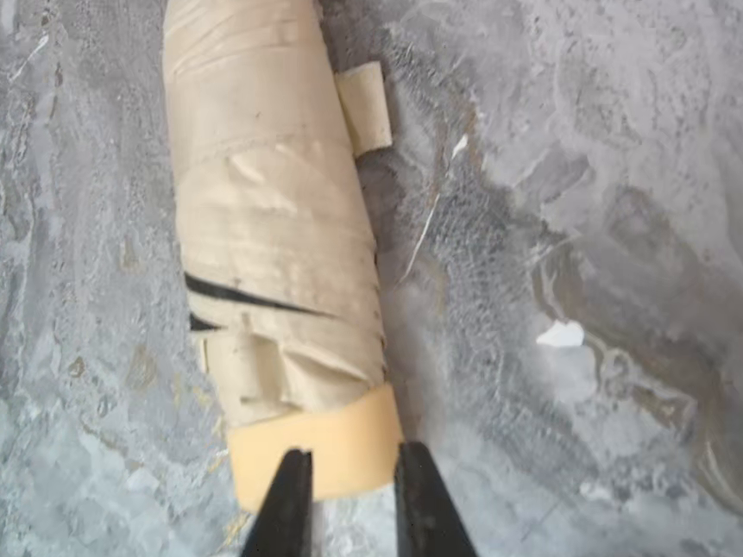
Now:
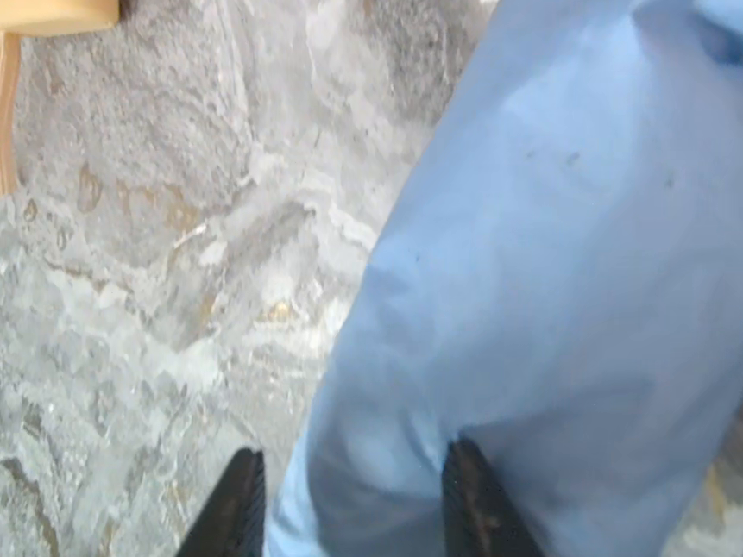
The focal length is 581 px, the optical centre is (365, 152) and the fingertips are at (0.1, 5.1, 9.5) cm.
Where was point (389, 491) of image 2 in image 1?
out of view
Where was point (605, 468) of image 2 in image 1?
out of view
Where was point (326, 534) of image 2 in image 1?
out of view
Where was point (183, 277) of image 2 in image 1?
[219, 487]
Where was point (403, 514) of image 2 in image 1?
out of view
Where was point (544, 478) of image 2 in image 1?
out of view
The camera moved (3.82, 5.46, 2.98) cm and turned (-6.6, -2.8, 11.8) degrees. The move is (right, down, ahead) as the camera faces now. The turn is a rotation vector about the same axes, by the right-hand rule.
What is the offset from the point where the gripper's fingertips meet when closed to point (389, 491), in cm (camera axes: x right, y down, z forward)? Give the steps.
In image 1: out of view, so can't triangulate
Depth ≈ 9.7 cm
Right of the camera ≈ 0.4 cm
Down from the camera ≈ 5.3 cm
From the fingertips = (right, down, depth) - fingertips = (0.4, 5.3, 9.7) - (0.1, 5.1, 9.5) = (0.3, 0.2, 0.2) cm
If I closed now, would that point be between the fingertips? yes
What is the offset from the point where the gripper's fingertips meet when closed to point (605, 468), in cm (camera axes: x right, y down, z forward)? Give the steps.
In image 1: out of view, so can't triangulate
Depth ≈ 8.9 cm
Right of the camera ≈ 3.7 cm
Down from the camera ≈ 4.5 cm
From the fingertips = (right, down, depth) - fingertips = (3.7, 4.5, 8.9) - (0.1, 5.1, 9.5) = (3.6, -0.6, -0.6) cm
If I closed now, would that point be between the fingertips? maybe
